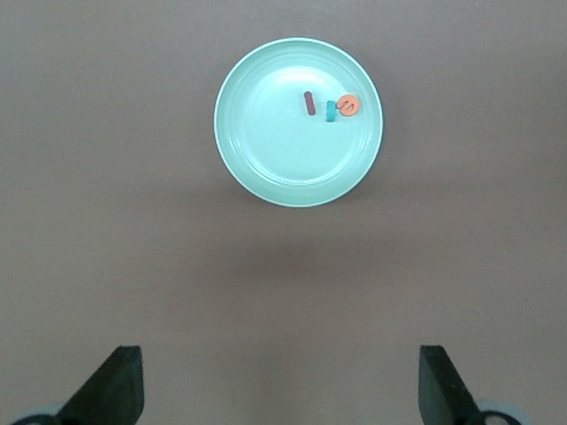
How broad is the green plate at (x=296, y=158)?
19.7 cm

